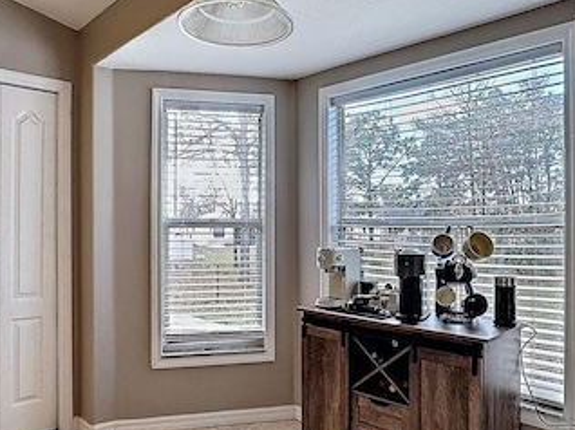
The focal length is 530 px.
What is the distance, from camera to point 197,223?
333 cm

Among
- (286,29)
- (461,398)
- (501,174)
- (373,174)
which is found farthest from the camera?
(373,174)

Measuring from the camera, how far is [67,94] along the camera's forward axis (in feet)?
10.8

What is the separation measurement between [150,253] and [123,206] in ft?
1.08

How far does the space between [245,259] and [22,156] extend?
1.44 metres

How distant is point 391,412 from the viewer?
2.31 m

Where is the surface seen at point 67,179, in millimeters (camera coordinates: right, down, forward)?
(-1331, -211, 3277)

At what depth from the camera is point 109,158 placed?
3211 mm

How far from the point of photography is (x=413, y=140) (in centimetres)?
284

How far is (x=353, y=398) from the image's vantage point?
2.47 meters

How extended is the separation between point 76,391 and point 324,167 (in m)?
2.06

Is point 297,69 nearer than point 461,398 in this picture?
No

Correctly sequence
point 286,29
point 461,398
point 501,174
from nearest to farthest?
point 286,29
point 461,398
point 501,174

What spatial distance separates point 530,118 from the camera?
235 cm

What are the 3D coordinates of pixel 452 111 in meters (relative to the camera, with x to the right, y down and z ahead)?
(0.84, -0.52, 2.65)

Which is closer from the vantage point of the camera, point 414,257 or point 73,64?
point 414,257

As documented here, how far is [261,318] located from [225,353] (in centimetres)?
31

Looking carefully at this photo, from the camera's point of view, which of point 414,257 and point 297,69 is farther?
point 297,69

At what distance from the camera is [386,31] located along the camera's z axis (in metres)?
2.60

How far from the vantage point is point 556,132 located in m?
2.27

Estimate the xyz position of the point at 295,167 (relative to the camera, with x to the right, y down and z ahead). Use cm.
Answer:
(6, -31, 345)

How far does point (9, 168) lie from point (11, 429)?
150 centimetres

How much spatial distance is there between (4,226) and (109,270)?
616 millimetres
